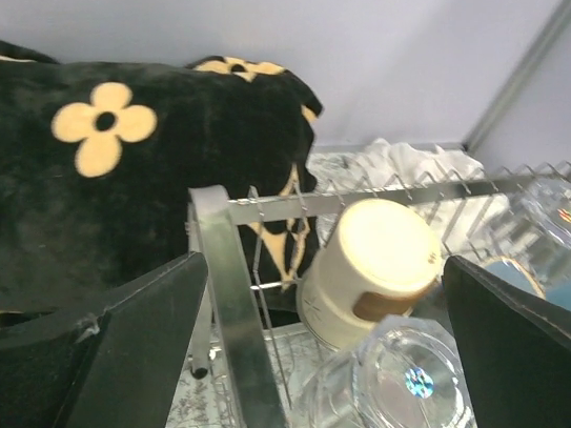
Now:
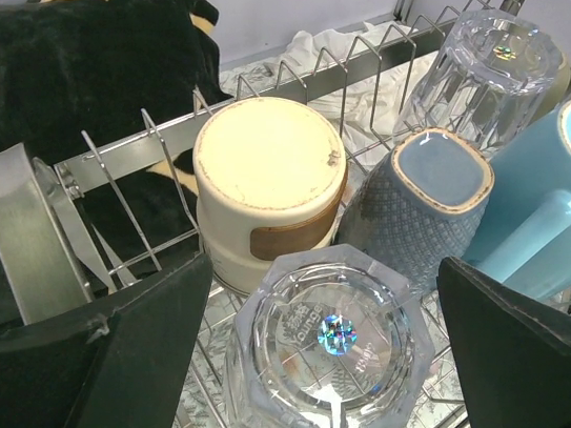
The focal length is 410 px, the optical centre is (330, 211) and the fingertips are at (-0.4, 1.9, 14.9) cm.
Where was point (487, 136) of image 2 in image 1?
[539, 275]
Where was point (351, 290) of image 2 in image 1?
[434, 354]
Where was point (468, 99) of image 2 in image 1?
[530, 242]
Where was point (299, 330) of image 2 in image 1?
[394, 371]
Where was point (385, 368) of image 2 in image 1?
[449, 417]
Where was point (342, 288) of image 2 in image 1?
[427, 351]
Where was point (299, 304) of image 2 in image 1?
[397, 352]
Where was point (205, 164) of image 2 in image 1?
[345, 236]
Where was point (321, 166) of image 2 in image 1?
[422, 261]
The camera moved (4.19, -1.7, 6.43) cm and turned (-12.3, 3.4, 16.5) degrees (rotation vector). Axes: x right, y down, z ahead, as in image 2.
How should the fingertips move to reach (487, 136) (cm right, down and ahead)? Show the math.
In image 1: (539, 275)
Lens distortion: small, but there's too little parallax to triangulate reliably
Depth by eye ≈ 24.4 cm
Right of the camera = (x - centre x) × depth / focal length = (487 - 330) × 24.4 / 410 = 9.3 cm
Down from the camera = (y - centre y) × depth / focal length = (136 - 211) × 24.4 / 410 = -4.5 cm
Offset = (right, down, depth) - fingertips = (9.3, -4.5, 24.4) - (-0.4, 1.9, 14.9) = (9.7, -6.4, 9.5) cm
Would closing now pinch that exact spot? no
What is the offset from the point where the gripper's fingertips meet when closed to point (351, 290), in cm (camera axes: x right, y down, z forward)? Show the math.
In image 1: (434, 354)
Lens distortion: small
Without the rotation = (434, 354) rotated by (12.3, -3.4, -16.5) degrees = (427, 231)
Shift in x = 427 - 351 = 76 px
Pixels from centre = 427 - 330 = 97 px
Depth = (focal length × move right - pixels from centre × move ahead) / shift = (410 × 4.19 - 97 × 6.43) / 76 = (1717.9 - 623.71) / 76 = 1094.19 / 76 = 14.4 cm
Right of the camera = (x - centre x) × depth / focal length = (351 - 330) × 14.4 / 410 = 0.7 cm
Down from the camera = (y - centre y) × depth / focal length = (290 - 211) × 14.4 / 410 = 2.8 cm
Offset = (right, down, depth) - fingertips = (0.7, 2.8, 14.4) - (-0.4, 1.9, 14.9) = (1.1, 0.9, -0.5) cm
Would closing now pinch that exact spot? yes
